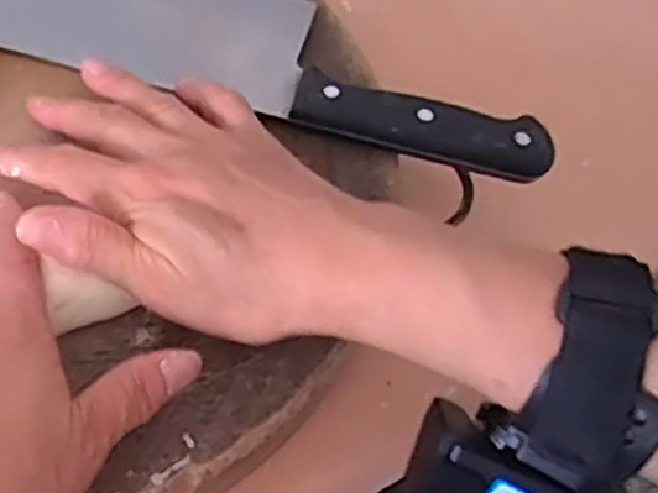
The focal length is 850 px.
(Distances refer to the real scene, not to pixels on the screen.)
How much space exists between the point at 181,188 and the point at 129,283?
0.038 m

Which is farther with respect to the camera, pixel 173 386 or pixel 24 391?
pixel 173 386

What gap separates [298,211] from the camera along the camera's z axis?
29.2 centimetres

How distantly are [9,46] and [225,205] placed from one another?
16.1 centimetres

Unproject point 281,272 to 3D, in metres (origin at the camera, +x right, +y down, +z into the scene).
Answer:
(-0.016, 0.009, 0.285)

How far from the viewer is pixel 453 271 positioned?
0.273 metres

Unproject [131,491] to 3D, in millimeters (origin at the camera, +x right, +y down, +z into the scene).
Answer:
(-66, 81, 280)

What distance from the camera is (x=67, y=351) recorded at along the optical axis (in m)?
0.303

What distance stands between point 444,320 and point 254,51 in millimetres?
174

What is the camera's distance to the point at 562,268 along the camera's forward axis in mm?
283

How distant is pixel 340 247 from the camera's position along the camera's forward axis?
0.285 metres

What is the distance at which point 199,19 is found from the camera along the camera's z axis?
15.54 inches

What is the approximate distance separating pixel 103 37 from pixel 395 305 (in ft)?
0.660

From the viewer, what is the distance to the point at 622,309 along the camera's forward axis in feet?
0.875

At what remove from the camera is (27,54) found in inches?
14.69

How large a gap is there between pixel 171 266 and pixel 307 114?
12.4 cm

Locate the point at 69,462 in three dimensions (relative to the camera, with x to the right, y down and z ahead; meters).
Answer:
(-0.074, 0.062, 0.238)

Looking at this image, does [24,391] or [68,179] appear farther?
[68,179]

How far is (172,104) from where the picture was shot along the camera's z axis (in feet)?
1.110

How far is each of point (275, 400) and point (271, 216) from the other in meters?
0.068
